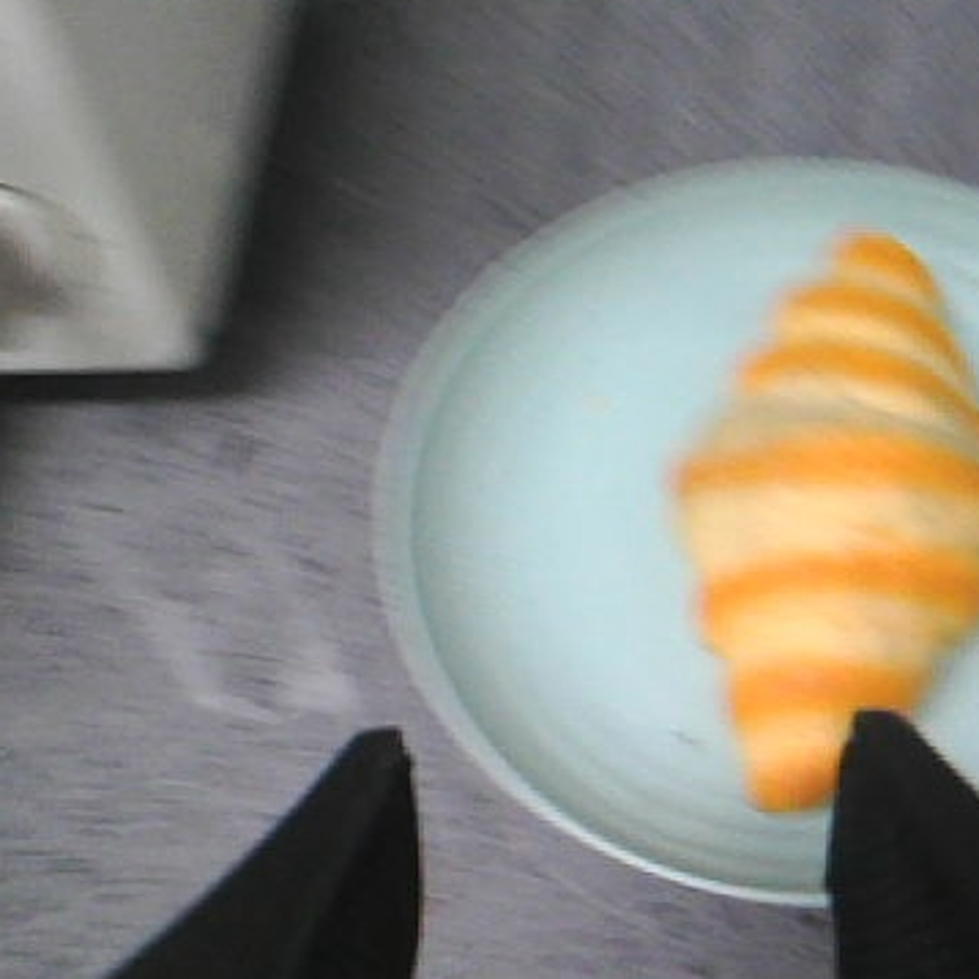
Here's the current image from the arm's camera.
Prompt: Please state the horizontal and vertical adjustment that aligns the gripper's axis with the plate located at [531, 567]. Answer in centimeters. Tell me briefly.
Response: It's 2.4cm to the left and 7.3cm down.

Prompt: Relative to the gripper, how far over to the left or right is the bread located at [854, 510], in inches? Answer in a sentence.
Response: The lateral offset of the bread located at [854, 510] from the gripper fingertips is 1.9in to the right.

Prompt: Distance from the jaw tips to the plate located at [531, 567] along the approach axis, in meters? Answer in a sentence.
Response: Ignoring sideways offset, the plate located at [531, 567] is ahead of the fingertips along the gripper's pointing direction by 0.205m.

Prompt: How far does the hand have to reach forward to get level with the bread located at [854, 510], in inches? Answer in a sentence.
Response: Depth-wise, along the approach, the bread located at [854, 510] lies in front of the fingers by 6.6in.

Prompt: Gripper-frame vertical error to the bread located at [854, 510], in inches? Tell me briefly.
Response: It's 1.7in down.

